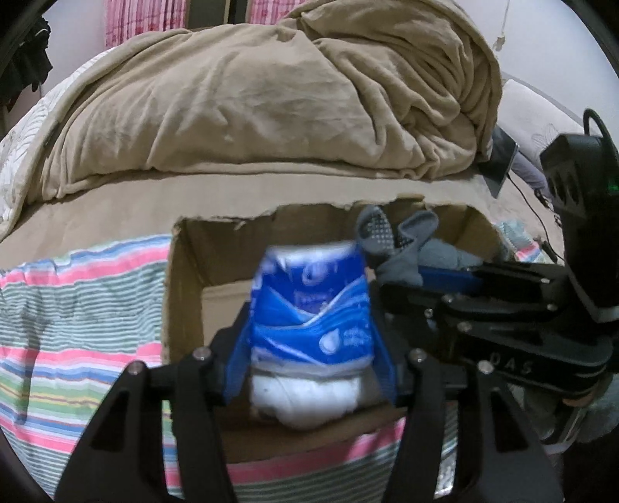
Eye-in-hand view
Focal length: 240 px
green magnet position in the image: Not in view.
the open box seen at (186, 279) depth estimate: 120 millimetres.
distance from the blue tissue pack seen at (312, 310) to the point at (320, 191): 234 millimetres.
